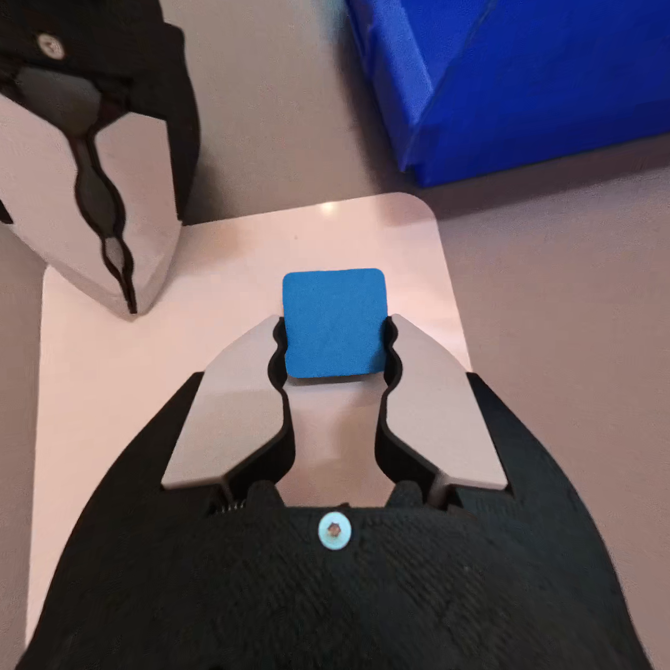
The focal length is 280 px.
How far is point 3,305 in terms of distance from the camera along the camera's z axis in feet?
0.54

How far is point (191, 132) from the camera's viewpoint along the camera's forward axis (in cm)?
12.8

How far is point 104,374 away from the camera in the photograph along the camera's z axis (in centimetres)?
15.4

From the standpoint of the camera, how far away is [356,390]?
0.15m

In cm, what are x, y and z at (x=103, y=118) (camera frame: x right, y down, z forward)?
(-9.5, -8.9, 11.5)

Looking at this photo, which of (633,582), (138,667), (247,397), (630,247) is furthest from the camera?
(630,247)

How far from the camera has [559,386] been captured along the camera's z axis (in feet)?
0.48

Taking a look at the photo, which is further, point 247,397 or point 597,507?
point 597,507

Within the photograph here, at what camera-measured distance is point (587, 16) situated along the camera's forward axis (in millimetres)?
89

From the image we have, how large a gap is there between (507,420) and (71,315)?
216 mm

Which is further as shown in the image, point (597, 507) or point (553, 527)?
point (597, 507)

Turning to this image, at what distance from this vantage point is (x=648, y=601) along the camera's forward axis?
0.415 ft

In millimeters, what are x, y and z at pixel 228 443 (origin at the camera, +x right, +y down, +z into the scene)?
(-26, 27, 69)

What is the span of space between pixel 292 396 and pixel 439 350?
0.264 feet

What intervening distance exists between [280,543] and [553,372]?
159mm

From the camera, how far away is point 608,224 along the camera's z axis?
16.1cm
